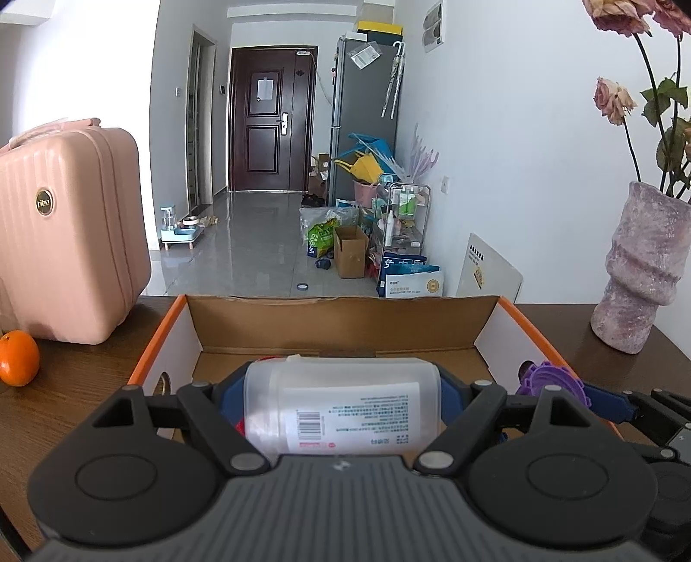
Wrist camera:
### From the camera's point of view, how much farther is the surface at column 316, row 271 than the pink suitcase near column 69, row 229?
205.9 cm

### From the camera's point of view, how much farther is the surface at column 290, row 262 than the bench near column 87, row 389?
215.3 cm

### From the camera's point of view, how much farther is the surface at column 281, row 196 than the cardboard box near column 346, row 322?
382.2 cm

### From the camera's point of view, how much farther is the surface at column 349, row 174 than the surface at column 236, row 304?
232.8 cm

### From the camera's point of view, how much farther is the surface at column 453, row 281 than the surface at column 534, row 73?
72.1 cm

### How much distance lies between the pink suitcase near column 69, row 229 and the cardboard box near column 346, row 322, point to point?
28.3 cm

